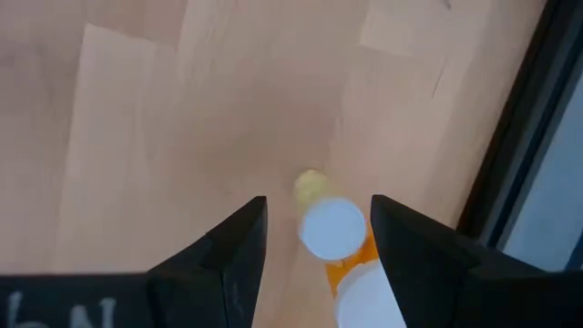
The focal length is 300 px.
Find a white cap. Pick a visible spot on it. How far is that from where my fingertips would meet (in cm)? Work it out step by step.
Where the fingertips would meet: pixel (319, 212), depth ≈ 10.9 cm
White cap: pixel (332, 229), depth ≈ 12.3 cm
Ahead = object depth − fingertip depth = 12.3 − 10.9 = 1.4 cm
Right of the fingertips ≈ 0.7 cm
Down from the fingertips ≈ 0.9 cm
Total distance = √(ahead² + right² + down²) = √(1.4² + 0.7² + 0.9²) = 1.8 cm
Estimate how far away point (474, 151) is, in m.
0.186
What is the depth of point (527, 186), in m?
0.175
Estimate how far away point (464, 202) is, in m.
0.193
